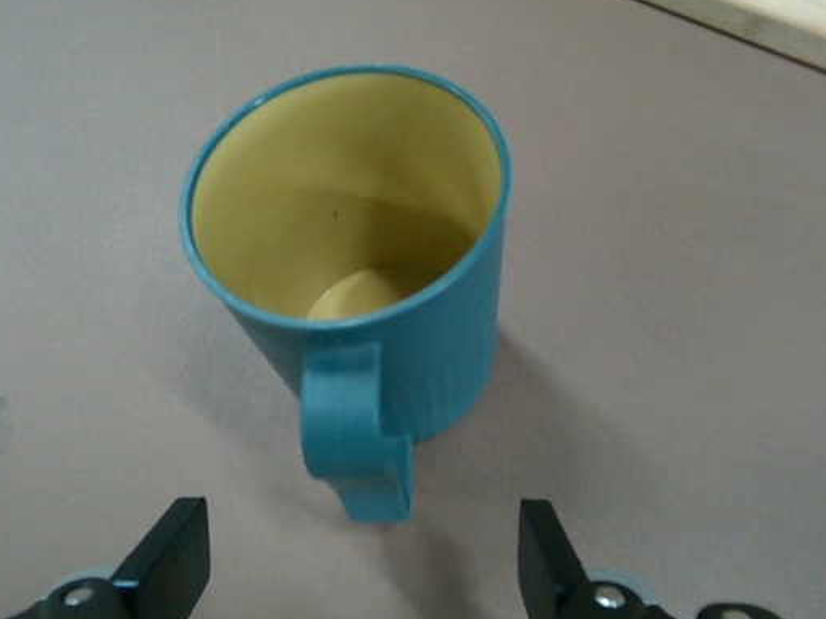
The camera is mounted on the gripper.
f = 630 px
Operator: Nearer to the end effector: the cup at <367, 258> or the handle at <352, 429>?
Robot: the handle
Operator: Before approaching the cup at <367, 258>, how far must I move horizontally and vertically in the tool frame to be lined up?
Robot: 3 mm left and 74 mm up
